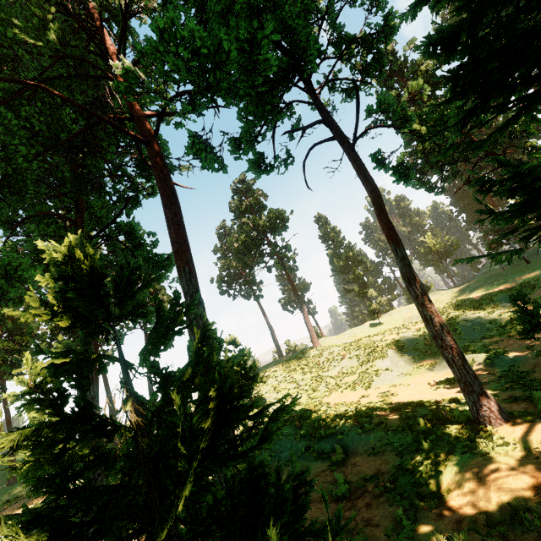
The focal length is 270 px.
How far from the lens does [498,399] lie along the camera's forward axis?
1067cm

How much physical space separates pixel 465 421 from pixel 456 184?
71382mm

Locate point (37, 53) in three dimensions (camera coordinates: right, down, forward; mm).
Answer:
(-8307, -7734, 9648)

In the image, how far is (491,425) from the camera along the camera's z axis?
789cm

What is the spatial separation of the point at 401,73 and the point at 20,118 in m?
27.3

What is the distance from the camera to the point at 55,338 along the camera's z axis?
3027cm

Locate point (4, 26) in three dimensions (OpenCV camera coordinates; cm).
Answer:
(-825, -757, 840)

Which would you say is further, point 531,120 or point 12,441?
point 531,120

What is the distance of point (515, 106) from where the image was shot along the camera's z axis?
158 inches

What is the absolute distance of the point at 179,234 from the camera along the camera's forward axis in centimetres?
902

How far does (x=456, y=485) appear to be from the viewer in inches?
258

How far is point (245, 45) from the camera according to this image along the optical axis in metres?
8.19

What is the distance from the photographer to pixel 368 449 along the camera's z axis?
9992 millimetres

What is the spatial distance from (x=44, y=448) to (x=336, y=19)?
15273 mm

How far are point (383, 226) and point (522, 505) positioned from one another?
312 inches

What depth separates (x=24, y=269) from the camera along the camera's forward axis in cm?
743

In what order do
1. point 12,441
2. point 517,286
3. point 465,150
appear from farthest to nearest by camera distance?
point 517,286 → point 465,150 → point 12,441

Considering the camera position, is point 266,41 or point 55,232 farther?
point 55,232

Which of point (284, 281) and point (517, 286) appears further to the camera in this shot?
point (284, 281)

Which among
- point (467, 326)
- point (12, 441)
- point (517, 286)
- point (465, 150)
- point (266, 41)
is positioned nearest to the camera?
point (12, 441)

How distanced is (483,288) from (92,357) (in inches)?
1713

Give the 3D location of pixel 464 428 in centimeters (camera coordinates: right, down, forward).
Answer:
(598, 489, 834)

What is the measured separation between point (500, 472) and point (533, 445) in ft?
4.13
